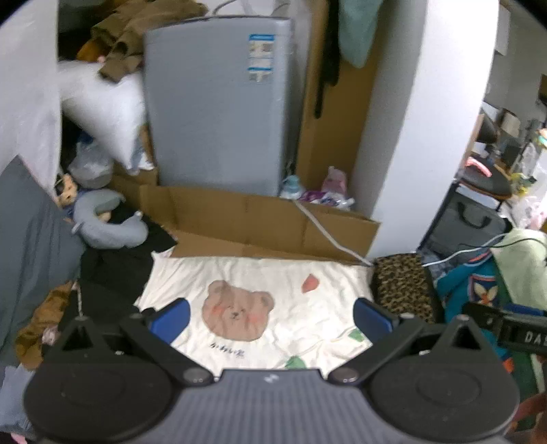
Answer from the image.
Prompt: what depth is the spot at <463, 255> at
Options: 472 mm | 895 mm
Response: 895 mm

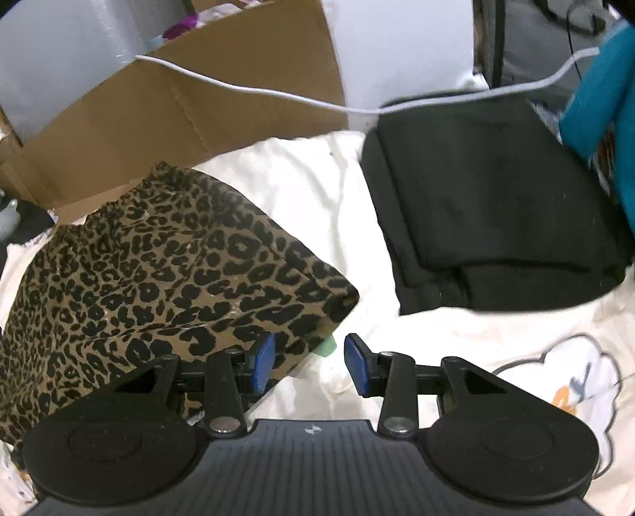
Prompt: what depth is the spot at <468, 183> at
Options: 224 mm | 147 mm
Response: 224 mm

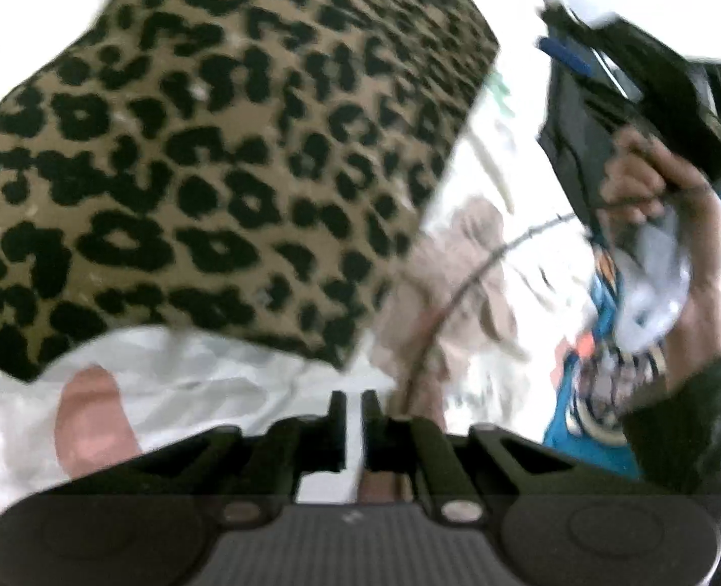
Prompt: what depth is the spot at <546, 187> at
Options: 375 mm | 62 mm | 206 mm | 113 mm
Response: 375 mm

